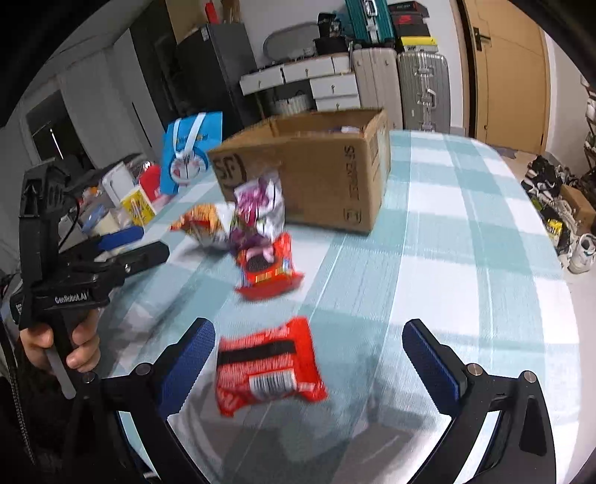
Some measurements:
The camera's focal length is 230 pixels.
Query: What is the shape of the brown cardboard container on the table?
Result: Rectangular, with straight sides
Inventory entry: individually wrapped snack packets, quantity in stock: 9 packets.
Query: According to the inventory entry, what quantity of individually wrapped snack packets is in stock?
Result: The quantity in stock is 9 packets.
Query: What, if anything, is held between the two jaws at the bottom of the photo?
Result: Nothing; the jaws are empty
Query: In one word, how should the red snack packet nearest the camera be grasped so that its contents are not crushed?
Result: Gently
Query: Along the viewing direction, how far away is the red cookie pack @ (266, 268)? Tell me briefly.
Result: 0.211 meters, roughly.
